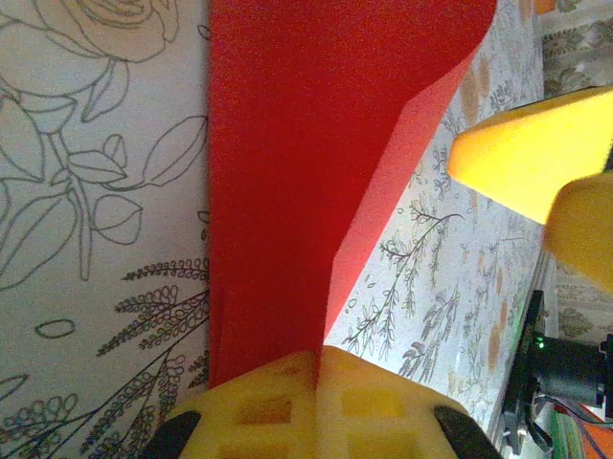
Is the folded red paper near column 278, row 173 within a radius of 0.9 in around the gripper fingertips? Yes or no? No
